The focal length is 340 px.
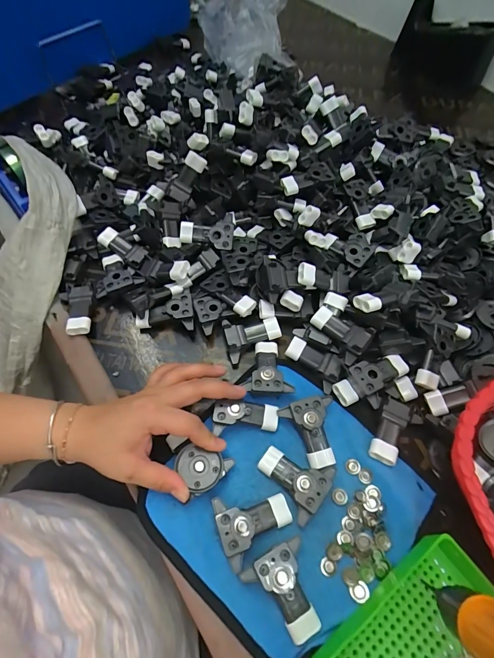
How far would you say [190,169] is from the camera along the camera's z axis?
1.457 ft

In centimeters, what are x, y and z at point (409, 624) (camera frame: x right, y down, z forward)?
(13.0, 23.6, 27.5)

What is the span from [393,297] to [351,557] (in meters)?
0.246

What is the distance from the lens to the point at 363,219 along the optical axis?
0.457 metres

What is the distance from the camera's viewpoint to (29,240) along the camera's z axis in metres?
0.402

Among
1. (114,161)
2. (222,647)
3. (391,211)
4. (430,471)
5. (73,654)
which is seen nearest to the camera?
(73,654)

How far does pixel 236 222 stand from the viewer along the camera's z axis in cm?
48.5

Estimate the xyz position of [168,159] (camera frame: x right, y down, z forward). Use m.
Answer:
(-0.107, -0.229, 0.465)

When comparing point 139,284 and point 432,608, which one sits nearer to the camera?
point 432,608

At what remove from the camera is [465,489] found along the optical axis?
24.9 centimetres

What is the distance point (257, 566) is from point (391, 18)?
0.993 m

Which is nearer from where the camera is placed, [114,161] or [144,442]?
[144,442]

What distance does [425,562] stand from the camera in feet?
0.962

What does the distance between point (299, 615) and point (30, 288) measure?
427mm

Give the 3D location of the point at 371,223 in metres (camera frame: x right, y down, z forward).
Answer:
(0.166, -0.141, 0.458)

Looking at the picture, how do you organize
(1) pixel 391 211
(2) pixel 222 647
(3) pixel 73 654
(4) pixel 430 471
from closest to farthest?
(3) pixel 73 654, (2) pixel 222 647, (4) pixel 430 471, (1) pixel 391 211

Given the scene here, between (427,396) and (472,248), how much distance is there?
0.231 m

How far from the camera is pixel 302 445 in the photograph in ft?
1.151

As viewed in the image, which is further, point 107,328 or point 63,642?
point 107,328

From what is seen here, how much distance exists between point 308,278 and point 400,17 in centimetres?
72.8

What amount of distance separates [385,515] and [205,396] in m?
0.199

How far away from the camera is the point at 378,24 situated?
0.724 m

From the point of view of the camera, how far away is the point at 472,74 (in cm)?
68.0
